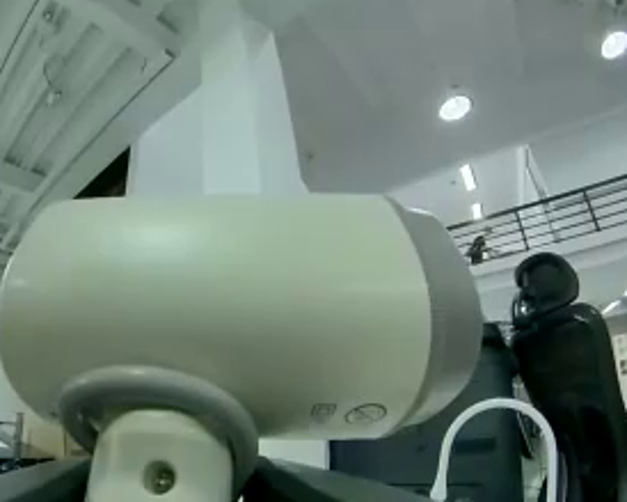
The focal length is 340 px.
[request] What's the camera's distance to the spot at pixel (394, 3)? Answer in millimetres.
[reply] 4838 mm
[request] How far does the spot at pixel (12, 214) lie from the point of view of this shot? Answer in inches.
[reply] 99.7 in
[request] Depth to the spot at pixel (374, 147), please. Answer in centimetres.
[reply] 726.2 cm
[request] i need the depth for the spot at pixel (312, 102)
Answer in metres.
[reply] 6.284 m
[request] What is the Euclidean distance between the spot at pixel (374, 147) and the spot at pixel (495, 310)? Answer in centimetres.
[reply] 371.1 cm
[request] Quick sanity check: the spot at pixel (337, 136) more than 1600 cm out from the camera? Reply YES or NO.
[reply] NO
